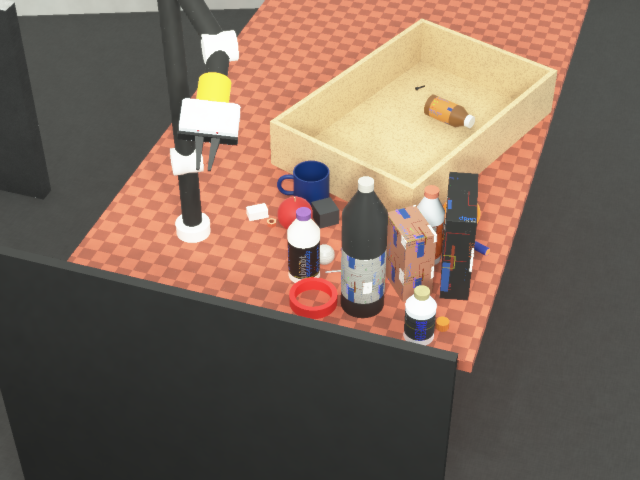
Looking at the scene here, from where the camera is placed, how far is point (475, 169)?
2623 mm

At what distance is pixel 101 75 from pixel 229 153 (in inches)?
72.10

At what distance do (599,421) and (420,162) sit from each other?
0.929 meters

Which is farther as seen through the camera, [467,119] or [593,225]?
[593,225]

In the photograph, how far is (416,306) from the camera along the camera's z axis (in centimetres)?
217.4

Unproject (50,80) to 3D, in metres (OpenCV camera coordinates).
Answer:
(-1.026, -0.607, 4.355)

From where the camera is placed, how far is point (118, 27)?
4657 millimetres

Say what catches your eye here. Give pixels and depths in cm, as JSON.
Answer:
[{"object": "box", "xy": [409, 251], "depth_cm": 223.7}]

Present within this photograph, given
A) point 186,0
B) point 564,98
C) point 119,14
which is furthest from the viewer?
point 119,14

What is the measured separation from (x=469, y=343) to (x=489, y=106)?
0.832 meters

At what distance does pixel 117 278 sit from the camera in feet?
6.455

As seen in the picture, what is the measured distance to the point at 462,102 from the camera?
9.417ft

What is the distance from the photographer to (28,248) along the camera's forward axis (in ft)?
11.846

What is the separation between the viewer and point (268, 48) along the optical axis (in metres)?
3.075

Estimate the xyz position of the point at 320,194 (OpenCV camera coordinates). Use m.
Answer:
(0.001, -0.100, 2.524)

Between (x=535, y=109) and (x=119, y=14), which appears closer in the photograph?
(x=535, y=109)

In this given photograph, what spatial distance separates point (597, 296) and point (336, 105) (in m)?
1.147

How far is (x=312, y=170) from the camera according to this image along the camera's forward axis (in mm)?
2570
